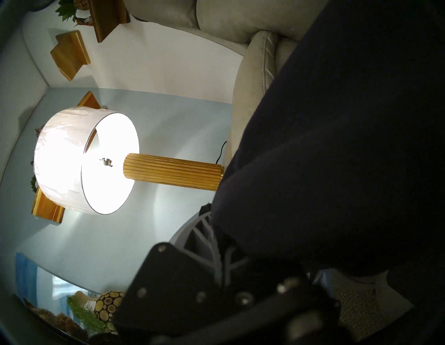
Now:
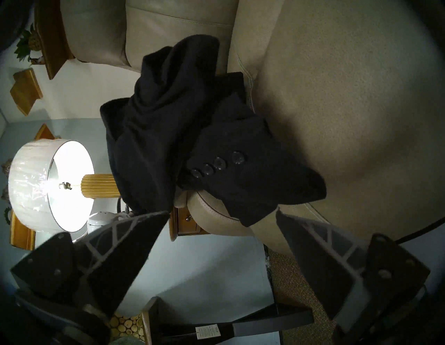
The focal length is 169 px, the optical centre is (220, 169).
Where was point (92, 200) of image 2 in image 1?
[132, 183]
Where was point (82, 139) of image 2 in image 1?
[130, 112]
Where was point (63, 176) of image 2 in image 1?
[104, 151]
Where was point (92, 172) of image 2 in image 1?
[137, 151]
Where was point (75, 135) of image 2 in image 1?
[124, 107]
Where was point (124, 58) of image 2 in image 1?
[192, 16]
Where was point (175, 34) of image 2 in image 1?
out of view
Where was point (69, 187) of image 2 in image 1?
[110, 164]
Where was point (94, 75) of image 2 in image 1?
[150, 44]
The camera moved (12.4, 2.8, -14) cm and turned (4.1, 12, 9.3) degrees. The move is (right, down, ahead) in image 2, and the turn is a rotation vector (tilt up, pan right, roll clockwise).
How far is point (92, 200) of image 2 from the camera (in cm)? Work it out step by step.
Same point in image 1: (132, 183)
Lens distortion: too large to triangulate
Depth by eye ≈ 92.5 cm
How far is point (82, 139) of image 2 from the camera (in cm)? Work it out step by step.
Same point in image 1: (130, 112)
Lens distortion: too large to triangulate
Depth by eye ≈ 127.4 cm
